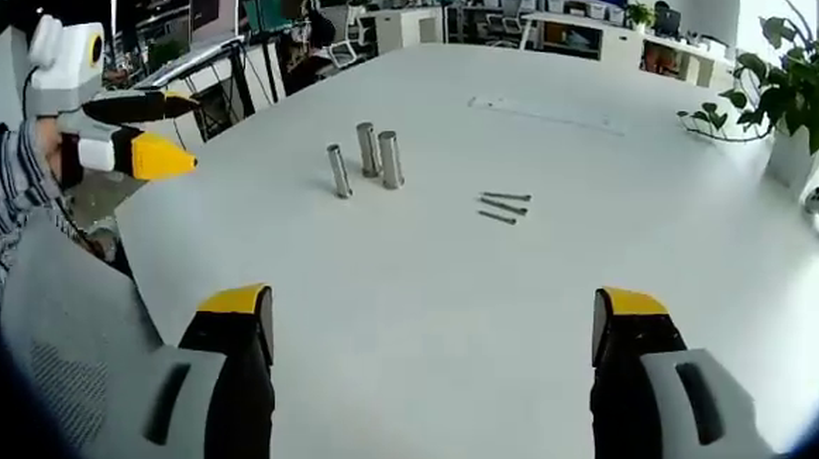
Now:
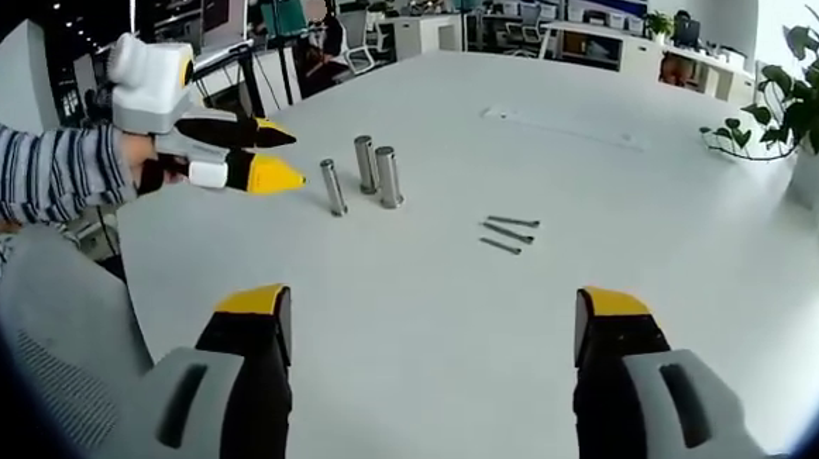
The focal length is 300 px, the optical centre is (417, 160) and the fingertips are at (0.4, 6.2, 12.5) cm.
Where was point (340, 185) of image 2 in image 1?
[345, 168]
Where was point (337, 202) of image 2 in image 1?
[343, 185]
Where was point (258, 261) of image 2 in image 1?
[268, 247]
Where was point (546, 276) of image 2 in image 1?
[540, 246]
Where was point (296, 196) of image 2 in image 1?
[300, 180]
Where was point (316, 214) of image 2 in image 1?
[321, 198]
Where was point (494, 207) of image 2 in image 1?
[487, 185]
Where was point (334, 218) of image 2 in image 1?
[339, 201]
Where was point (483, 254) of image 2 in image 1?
[481, 227]
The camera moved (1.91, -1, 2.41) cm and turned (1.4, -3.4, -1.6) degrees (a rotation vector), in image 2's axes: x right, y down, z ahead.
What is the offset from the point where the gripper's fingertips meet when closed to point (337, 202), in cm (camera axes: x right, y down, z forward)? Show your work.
In image 1: (343, 185)
Lens distortion: small
Corrected for the turn = (343, 185) rotated by (-1.4, 3.4, 1.6) degrees = (361, 190)
Disparity in x = 361 - 337 = 24 px
Pixels from centre = 361 - 417 = -56 px
Depth = (focal length * move right - pixels from centre * move ahead) / disparity = (300 * 1.91 - (-56) * 2.41) / 24 = (573 - (-134.96)) / 24 = 707.96 / 24 = 29.5 cm
Right of the camera ~ -8.1 cm
Down from the camera ~ 4.2 cm
From the fingertips = (right, down, depth) - fingertips = (-8.1, 4.2, 29.5) - (0.4, 6.2, 12.5) = (-8.5, -2.0, 17.0) cm
Would the fingertips close on that exact spot? no
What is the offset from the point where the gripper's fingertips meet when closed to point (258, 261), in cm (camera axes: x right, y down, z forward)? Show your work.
In image 1: (268, 247)
Lens distortion: too large to triangulate
Depth ~ 25.1 cm
Right of the camera ~ -15.5 cm
Down from the camera ~ 9.9 cm
From the fingertips = (right, down, depth) - fingertips = (-15.5, 9.9, 25.1) - (0.4, 6.2, 12.5) = (-15.9, 3.7, 12.6) cm
Would the fingertips close on that exact spot? no
